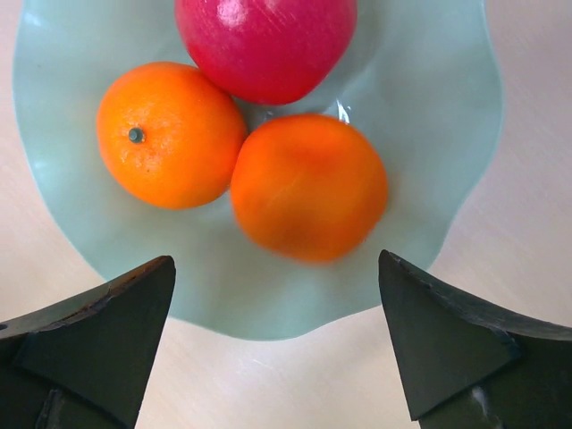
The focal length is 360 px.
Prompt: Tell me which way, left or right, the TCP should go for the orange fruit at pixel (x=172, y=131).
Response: Easy: left.

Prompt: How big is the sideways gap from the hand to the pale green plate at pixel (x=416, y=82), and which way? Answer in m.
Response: Estimate: 0.073 m to the right.

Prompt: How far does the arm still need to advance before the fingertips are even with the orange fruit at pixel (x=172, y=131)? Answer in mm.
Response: Estimated 48 mm.

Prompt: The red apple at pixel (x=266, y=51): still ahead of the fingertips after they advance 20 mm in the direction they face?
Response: yes

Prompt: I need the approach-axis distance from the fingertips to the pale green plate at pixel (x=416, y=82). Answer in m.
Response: That'd be 0.083 m.

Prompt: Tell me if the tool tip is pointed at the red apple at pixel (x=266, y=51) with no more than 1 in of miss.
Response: no

